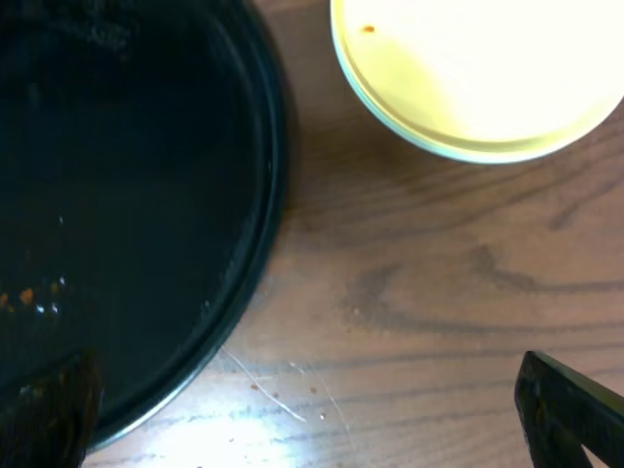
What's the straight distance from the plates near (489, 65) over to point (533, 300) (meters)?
0.151m
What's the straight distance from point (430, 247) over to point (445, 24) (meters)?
0.147m
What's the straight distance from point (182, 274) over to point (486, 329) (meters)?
0.184m
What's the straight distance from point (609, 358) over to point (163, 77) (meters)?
0.324m
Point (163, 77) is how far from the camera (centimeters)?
26.8cm
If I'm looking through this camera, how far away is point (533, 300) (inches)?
10.1in
